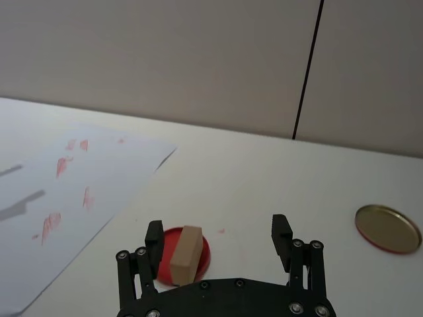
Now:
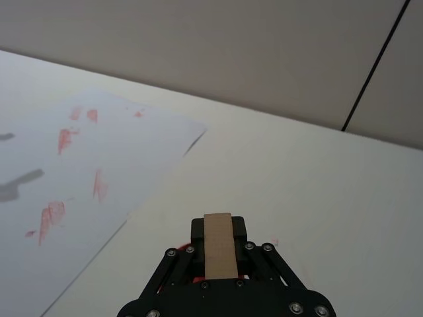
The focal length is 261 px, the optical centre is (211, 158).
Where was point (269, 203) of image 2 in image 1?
[221, 202]
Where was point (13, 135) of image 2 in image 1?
[22, 166]
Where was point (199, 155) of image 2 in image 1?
[168, 169]
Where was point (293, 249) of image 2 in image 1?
[236, 234]
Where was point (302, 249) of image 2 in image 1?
[243, 234]
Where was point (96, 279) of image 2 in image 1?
[83, 264]
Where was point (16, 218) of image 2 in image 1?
[25, 227]
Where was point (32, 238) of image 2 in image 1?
[37, 239]
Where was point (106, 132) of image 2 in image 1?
[95, 157]
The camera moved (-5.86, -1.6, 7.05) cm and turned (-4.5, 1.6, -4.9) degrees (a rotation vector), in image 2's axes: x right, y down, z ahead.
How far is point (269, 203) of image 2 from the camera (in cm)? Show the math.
Same point in image 1: (221, 202)
Lens distortion: small
With the camera's turn undone = (221, 202) rotated by (4.5, -1.6, 4.9) degrees = (211, 182)
Shift in x = 211 - 269 = -58 px
Pixels from centre = 211 - 211 = 0 px
Depth = (focal length * move right - pixels from centre * move ahead) / shift = (261 * (-5.86) - 0 * 7.05) / (-58) = (-1529.46 - 0) / (-58) = -1529.46 / (-58) = 26.4 cm
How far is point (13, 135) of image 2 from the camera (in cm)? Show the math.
Same point in image 1: (22, 166)
Lens distortion: small
With the camera's turn undone = (22, 166) rotated by (4.5, -1.6, 4.9) degrees = (11, 129)
Shift in y = 129 - 135 = -6 px, too small to triangulate
Depth by eye: about 30.8 cm
